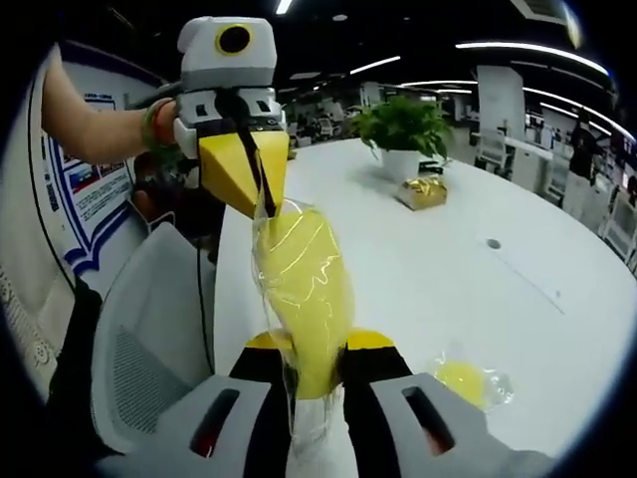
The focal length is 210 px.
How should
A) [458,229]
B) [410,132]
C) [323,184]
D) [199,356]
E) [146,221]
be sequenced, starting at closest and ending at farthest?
1. [199,356]
2. [458,229]
3. [410,132]
4. [323,184]
5. [146,221]

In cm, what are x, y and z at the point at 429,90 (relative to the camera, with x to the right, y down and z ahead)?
(287.1, -383.0, 398.9)

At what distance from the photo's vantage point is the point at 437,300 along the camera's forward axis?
0.960ft

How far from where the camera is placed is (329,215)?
58.6 cm

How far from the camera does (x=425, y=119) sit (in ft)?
1.82

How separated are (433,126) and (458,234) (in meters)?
0.39

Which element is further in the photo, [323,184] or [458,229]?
[323,184]

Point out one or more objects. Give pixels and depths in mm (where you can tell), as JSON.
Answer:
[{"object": "bag", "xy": [467, 382], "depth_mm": 142}, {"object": "white table", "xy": [448, 289], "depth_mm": 304}, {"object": "yellow silicone block", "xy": [304, 284], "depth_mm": 84}, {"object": "grey mesh chair", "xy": [148, 329]}, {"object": "potted plant", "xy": [404, 124], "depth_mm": 581}, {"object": "gold packet", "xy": [423, 192], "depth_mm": 522}]

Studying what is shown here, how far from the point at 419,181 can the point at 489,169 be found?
298.0 cm

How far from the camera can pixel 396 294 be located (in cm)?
32.3

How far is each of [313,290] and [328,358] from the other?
1.22 inches

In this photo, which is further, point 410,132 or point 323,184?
point 323,184

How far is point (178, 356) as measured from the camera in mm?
234

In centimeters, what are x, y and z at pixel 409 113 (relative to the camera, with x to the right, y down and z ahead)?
(29.3, -40.3, 56.0)

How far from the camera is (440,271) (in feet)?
1.13

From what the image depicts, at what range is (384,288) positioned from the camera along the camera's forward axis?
338 mm

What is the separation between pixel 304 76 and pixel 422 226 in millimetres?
6023

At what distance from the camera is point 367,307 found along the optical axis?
1.025ft
